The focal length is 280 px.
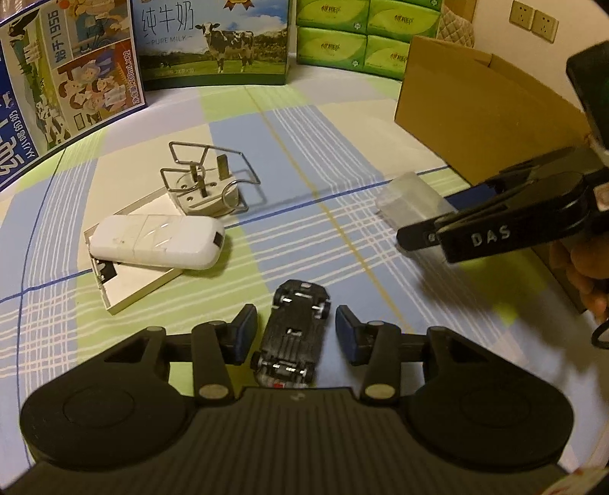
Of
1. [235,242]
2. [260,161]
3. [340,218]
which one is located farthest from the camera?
[260,161]

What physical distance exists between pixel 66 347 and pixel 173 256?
110 mm

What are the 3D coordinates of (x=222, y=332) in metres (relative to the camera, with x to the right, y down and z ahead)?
(-0.029, 0.034, 0.102)

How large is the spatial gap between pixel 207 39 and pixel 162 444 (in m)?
0.464

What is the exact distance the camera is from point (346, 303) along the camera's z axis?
0.181 m

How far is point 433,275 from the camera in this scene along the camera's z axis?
0.646 ft

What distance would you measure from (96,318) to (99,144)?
251 millimetres

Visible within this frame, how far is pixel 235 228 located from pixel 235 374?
0.112 metres

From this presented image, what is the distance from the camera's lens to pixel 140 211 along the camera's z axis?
0.221 m

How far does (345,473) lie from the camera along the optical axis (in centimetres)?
3.7

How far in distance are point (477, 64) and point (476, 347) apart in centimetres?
26.5

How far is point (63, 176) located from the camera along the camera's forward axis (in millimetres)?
250

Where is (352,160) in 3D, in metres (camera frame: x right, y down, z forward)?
(0.056, -0.083, 0.279)

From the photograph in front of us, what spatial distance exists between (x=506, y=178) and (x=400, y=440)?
20.7 cm

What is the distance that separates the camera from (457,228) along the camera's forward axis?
0.408ft

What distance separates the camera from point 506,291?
0.615 ft

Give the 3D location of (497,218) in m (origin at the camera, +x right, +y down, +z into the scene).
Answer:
(0.091, -0.011, 0.106)

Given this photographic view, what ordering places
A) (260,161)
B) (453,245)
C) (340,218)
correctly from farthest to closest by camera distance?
(260,161) → (340,218) → (453,245)

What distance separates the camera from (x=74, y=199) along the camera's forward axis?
22.8 cm

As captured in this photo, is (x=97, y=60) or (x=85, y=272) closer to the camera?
(x=85, y=272)

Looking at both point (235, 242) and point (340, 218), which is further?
point (340, 218)

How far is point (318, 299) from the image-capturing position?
15.4 cm
